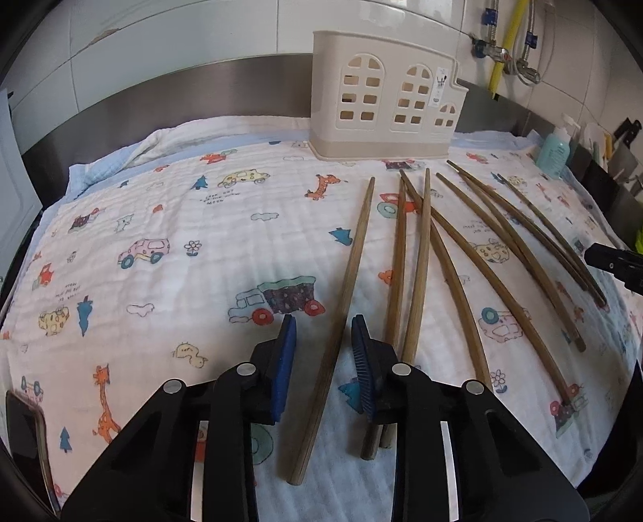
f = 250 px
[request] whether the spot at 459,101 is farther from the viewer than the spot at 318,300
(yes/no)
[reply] yes
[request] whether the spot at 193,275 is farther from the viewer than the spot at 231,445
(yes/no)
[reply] yes
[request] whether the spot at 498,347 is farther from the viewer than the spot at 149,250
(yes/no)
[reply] no
